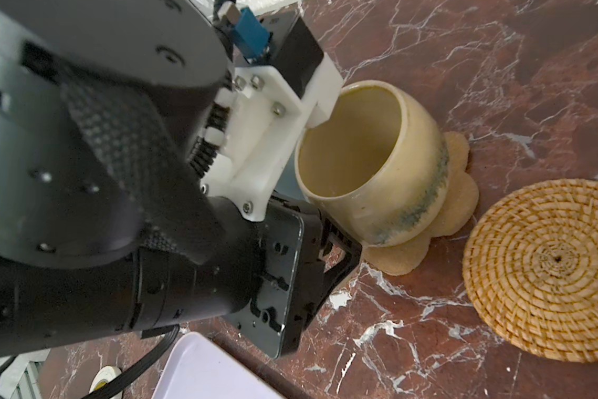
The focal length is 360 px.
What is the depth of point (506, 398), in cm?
21.0
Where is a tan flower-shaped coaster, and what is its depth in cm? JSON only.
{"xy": [394, 259], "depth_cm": 28.2}
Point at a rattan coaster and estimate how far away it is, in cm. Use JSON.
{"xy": [572, 259], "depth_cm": 21.1}
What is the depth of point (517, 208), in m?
0.240
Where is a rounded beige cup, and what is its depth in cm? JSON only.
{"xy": [373, 202], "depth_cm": 21.6}
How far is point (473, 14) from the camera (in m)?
0.328
